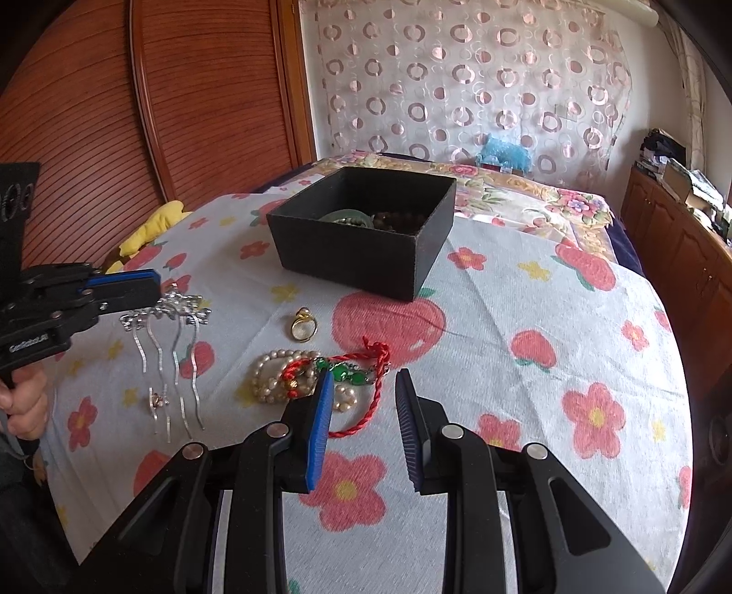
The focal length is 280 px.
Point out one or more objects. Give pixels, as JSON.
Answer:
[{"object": "silver hair comb", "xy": [169, 315]}]

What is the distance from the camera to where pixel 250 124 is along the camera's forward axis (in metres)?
0.93

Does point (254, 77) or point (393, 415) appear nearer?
point (393, 415)

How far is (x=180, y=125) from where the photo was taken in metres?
0.65

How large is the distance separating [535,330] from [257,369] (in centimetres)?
19.4

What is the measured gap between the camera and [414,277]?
0.613 ft

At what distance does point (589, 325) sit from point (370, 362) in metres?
0.18

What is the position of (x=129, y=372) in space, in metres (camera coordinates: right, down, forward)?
(-0.203, 0.055, 0.176)

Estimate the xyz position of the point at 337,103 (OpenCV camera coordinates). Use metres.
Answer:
(-0.214, -1.611, 1.778)

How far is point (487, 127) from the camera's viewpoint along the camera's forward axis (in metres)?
1.51

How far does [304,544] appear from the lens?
3.82 inches

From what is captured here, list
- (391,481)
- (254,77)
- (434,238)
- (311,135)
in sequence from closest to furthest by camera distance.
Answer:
(391,481) → (434,238) → (254,77) → (311,135)

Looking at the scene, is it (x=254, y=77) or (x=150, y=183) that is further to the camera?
(x=254, y=77)

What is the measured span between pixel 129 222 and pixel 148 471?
2.942ft

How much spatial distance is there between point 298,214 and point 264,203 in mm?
178

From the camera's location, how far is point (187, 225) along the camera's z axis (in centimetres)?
37.3

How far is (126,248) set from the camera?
0.48 meters

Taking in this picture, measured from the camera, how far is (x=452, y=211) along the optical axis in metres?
0.25
